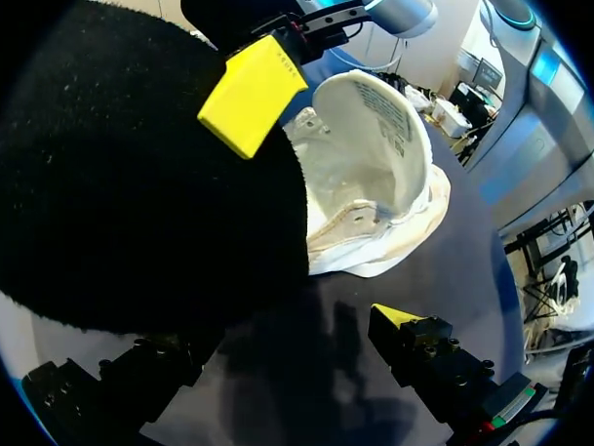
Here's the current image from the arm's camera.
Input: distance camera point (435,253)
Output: ~21.0 centimetres
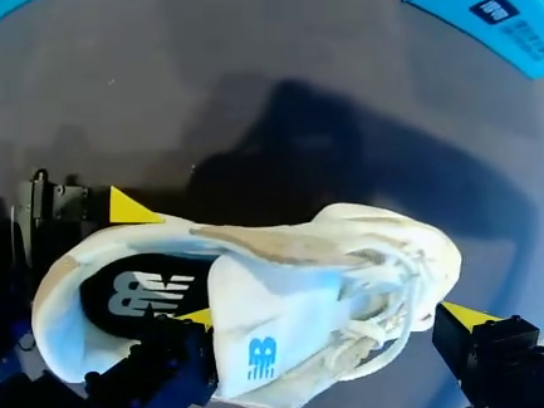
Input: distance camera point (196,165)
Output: ~18.9 centimetres
